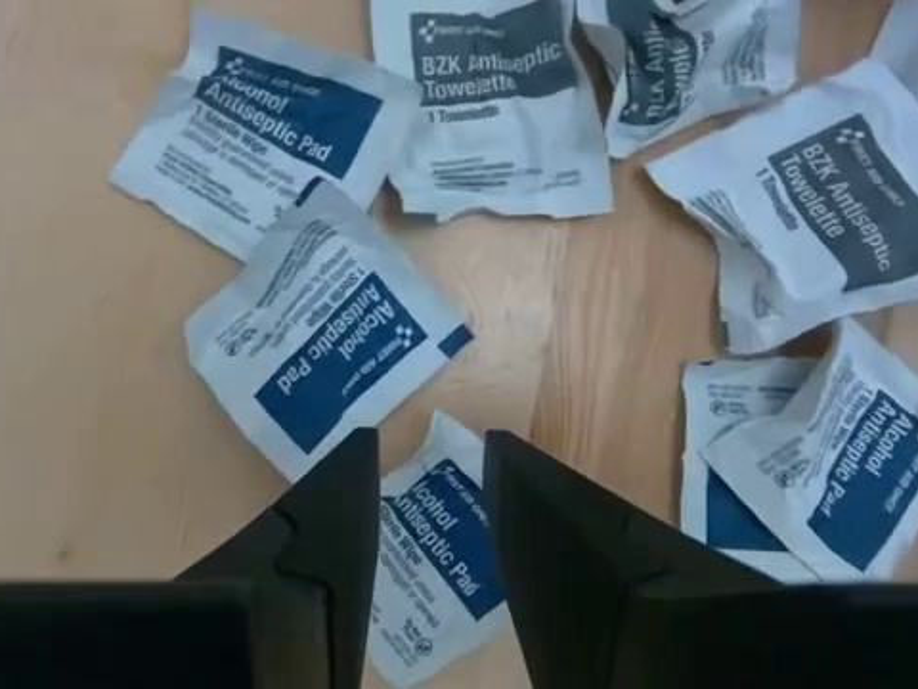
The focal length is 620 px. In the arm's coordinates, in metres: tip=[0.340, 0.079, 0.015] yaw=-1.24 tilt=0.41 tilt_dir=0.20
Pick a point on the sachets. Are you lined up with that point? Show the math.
Sachets: pixel (326, 345)
Going straight down, the gripper lands at: (415, 436)
Gap right in the image ≈ -0.019 m
Gap up in the image ≈ 0.020 m
Image right, in the arm's axes = (cos(yaw), sin(yaw)) = (cos(-1.24), sin(-1.24)) = (0.325, -0.946)
Image up, in the arm's axes = (-sin(yaw), cos(yaw)) = (0.946, 0.325)
Move = gap right · image right + gap up · image up = -0.019 · (0.325, -0.946) + 0.020 · (0.946, 0.325) = (0.013, 0.024) m
Target = tip + move = (0.340, 0.079) + (0.013, 0.024) = (0.353, 0.103) m
Length of the move = √(0.013² + 0.024²) = 0.027 m
Lined up (within 0.02 m)? 0.027 ≥ 0.02, so no
